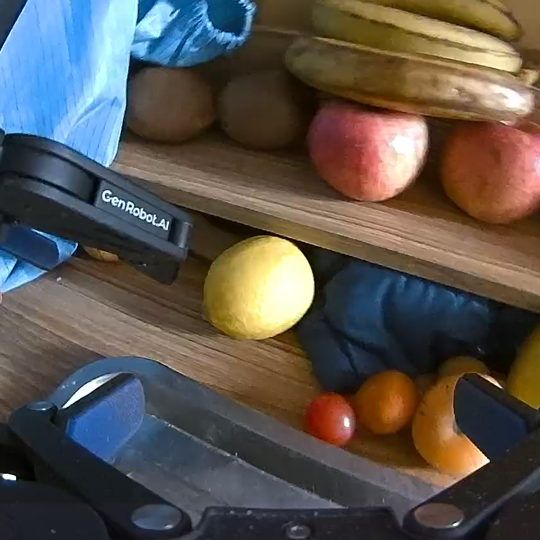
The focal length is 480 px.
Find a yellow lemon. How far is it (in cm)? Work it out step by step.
Location: (258, 286)
Edge pixels: (203, 287), (314, 287)
Apparent size = 314 - 203 = 111 px
True size ≈ 5.8 cm
Depth = focal length × true size / apparent size = 480 × 5.8 / 111 = 25.1 cm
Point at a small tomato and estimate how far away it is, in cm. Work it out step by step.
Location: (330, 419)
Edge pixels: (306, 409), (356, 426)
Apparent size = √((356 - 306)² + (426 - 409)²) = 53 px
True size ≈ 2.4 cm
Depth = focal length × true size / apparent size = 480 × 2.4 / 53 = 21.7 cm
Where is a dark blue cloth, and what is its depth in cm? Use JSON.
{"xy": [390, 321], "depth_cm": 24.1}
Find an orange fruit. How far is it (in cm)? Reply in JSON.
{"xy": [441, 430], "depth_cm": 19.3}
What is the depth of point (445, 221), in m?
0.252
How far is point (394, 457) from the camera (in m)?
0.209
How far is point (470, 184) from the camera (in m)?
0.236
